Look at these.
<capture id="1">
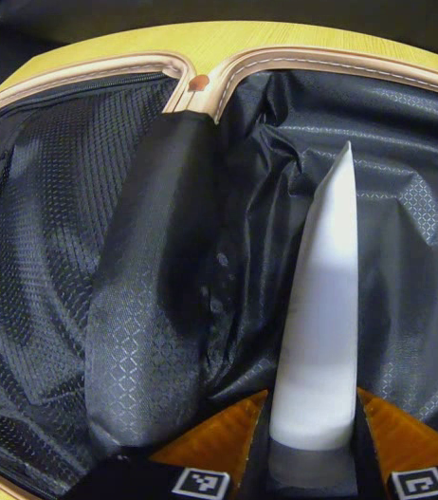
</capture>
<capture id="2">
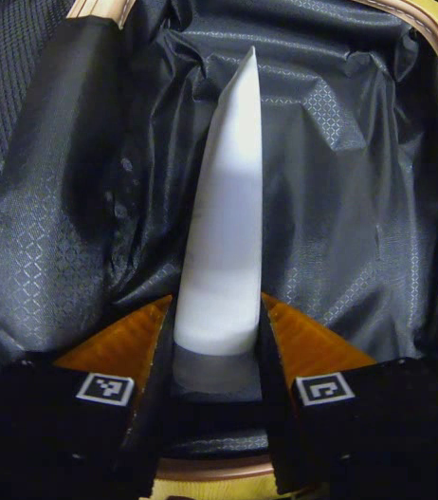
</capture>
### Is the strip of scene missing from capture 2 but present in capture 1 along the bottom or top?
top

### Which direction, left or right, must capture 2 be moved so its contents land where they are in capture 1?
right

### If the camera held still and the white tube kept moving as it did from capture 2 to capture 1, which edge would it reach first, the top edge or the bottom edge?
the bottom edge

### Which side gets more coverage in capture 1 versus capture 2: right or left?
left

